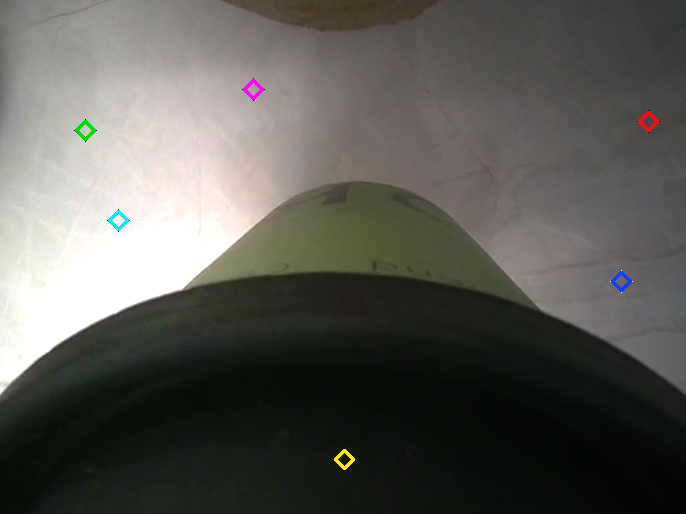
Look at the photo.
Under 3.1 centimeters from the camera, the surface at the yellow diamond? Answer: No
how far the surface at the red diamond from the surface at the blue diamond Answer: About 4.8 centimeters
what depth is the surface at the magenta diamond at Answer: About 16.0 centimeters
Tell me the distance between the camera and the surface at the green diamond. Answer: About 16.5 centimeters
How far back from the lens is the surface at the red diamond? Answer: About 15.9 centimeters
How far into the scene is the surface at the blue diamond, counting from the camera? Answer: About 17.5 centimeters
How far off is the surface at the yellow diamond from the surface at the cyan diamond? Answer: About 14.3 centimeters
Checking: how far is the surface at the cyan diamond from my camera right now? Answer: About 17.4 centimeters
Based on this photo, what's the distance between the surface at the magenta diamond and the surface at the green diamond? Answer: About 5.2 centimeters
